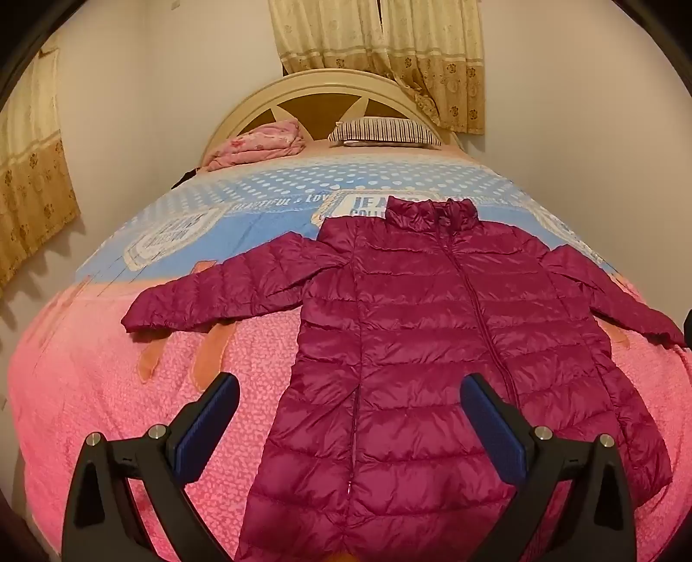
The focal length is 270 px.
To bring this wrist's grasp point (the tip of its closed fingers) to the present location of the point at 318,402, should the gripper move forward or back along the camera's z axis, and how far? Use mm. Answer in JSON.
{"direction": "forward", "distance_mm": 103}

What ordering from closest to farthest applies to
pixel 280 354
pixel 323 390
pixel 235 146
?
pixel 323 390 < pixel 280 354 < pixel 235 146

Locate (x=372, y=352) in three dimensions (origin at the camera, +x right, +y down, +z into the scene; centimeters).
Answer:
(2.4, 5.6, 27.4)

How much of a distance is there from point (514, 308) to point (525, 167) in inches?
74.77

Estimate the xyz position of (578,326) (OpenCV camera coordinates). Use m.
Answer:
(0.318, 0.039, 0.270)

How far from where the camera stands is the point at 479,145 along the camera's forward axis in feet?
5.062

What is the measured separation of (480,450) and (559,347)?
174mm

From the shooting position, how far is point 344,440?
0.207 m

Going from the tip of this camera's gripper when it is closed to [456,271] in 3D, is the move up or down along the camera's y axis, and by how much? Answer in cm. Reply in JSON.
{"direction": "up", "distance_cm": 7.5}

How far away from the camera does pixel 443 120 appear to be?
1.411 m

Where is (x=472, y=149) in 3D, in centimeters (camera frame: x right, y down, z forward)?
(88.4, -107.0, 157.4)

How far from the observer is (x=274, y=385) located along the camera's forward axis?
0.851 ft

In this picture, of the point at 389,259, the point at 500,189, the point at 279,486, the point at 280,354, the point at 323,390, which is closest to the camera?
the point at 279,486

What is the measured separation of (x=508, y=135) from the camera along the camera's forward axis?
142.6 centimetres

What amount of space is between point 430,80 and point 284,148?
1065 millimetres

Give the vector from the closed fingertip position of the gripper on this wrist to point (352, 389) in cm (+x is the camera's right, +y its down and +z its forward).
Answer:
(0.3, 5.2, 11.4)

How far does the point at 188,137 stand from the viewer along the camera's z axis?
1.514 m

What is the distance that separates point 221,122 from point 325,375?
201.3 centimetres

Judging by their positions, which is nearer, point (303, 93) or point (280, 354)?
point (280, 354)

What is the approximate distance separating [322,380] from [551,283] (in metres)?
0.365

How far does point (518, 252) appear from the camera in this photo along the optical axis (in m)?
0.415

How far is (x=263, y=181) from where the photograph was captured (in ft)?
2.848

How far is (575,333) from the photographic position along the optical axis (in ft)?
0.855

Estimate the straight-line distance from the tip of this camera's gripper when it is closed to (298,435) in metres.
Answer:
0.125

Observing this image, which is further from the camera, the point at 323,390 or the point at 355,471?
the point at 323,390

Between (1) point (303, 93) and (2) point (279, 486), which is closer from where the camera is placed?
(2) point (279, 486)
